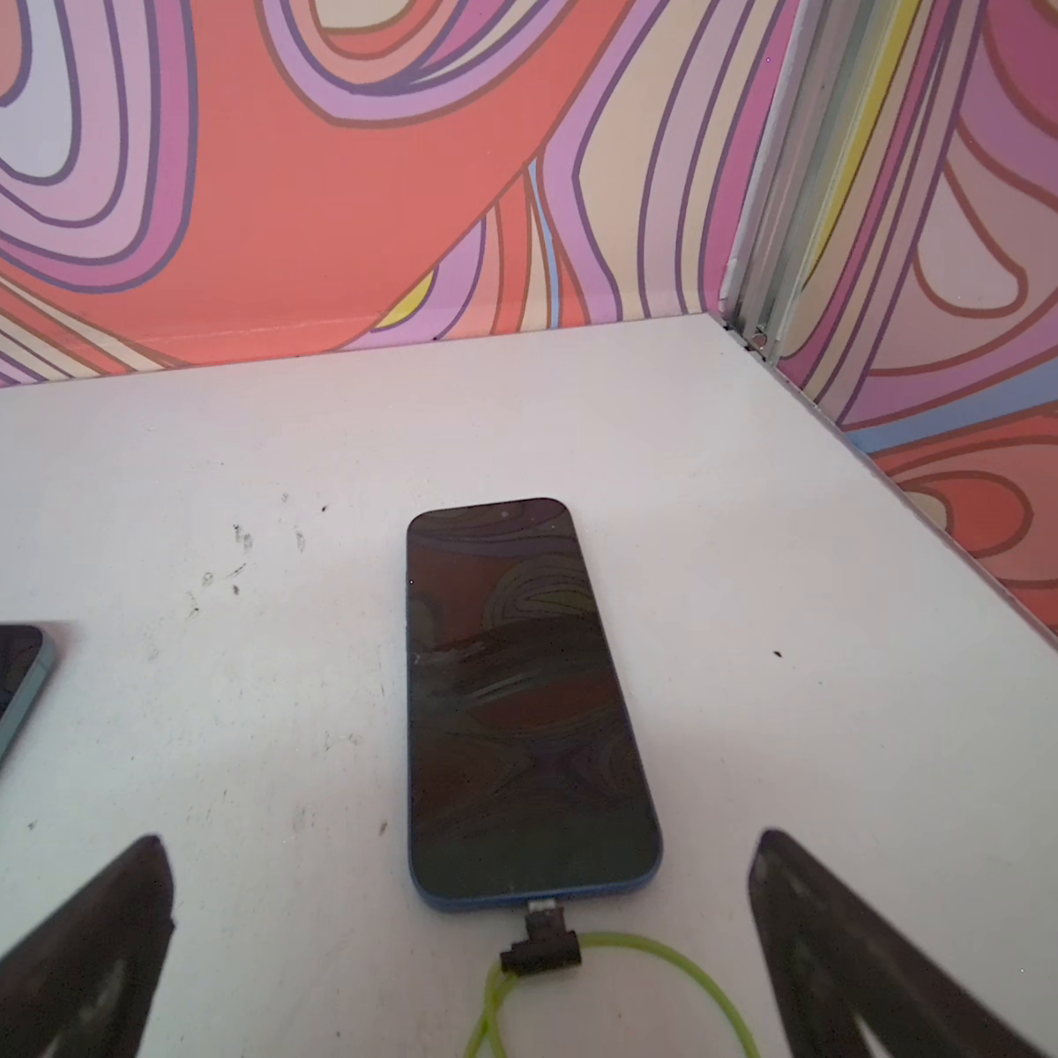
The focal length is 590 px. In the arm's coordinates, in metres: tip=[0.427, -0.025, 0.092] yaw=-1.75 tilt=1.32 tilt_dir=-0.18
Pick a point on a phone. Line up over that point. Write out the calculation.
Phone: at (532, 799)
Going straight down, the gripper lands at: (468, 1007)
Gap right in the picture ≈ 0.019 m
Gap up in the picture ≈ 0.045 m
Picture right, in the arm's axes = (cos(yaw), sin(yaw)) = (cos(-1.75), sin(-1.75)) = (-0.178, -0.984)
Picture up, in the arm's axes = (-sin(yaw), cos(yaw)) = (0.984, -0.178)
Move = gap right * picture right + gap up * picture up = 0.019 * (-0.178, -0.984) + 0.045 * (0.984, -0.178) = (0.041, -0.027) m
New position = tip + move = (0.427, -0.025) + (0.041, -0.027) = (0.468, -0.052) m
Length of the move = sqrt(0.041^2 + (-0.027)^2) = 0.049 m
Lined up already (within 0.02 m)? 0.049 >= 0.02, so no
